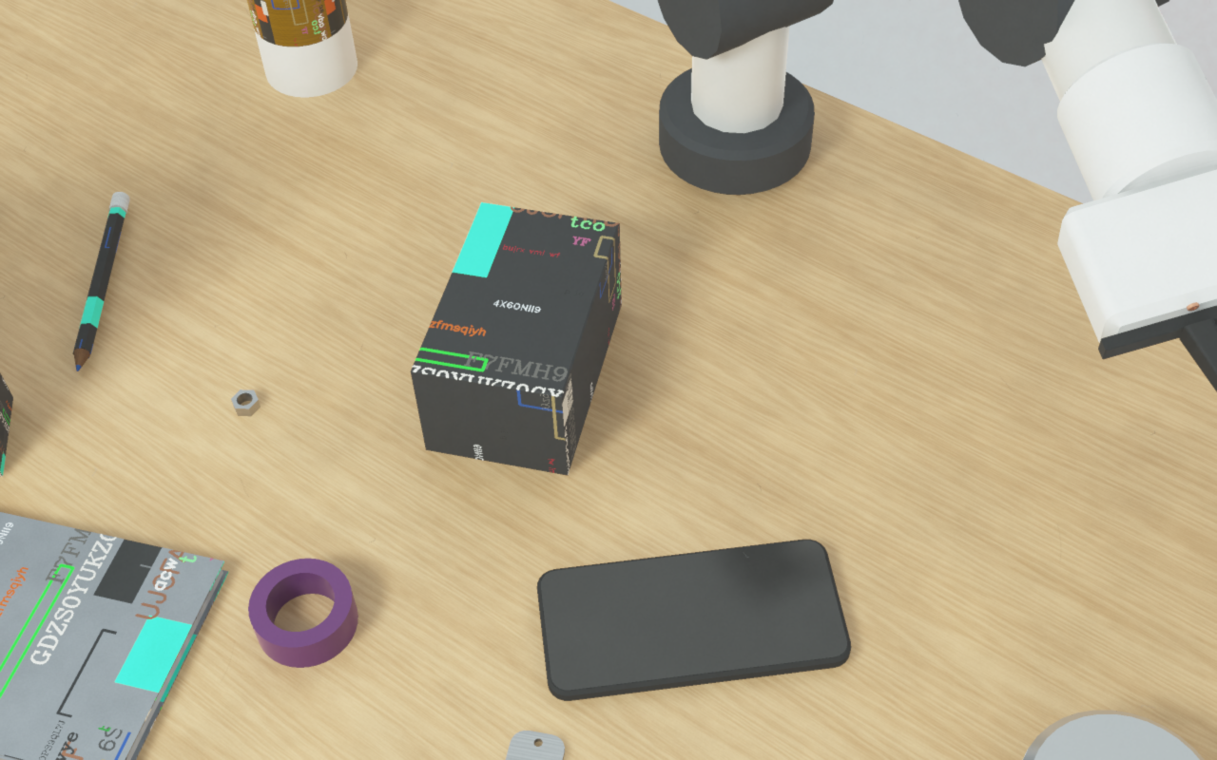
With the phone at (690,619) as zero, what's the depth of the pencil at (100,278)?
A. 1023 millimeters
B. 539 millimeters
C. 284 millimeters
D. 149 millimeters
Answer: D
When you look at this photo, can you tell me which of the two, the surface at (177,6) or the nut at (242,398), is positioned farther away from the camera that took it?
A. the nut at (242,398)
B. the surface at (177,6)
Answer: B
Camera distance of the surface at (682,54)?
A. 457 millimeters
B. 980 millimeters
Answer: B
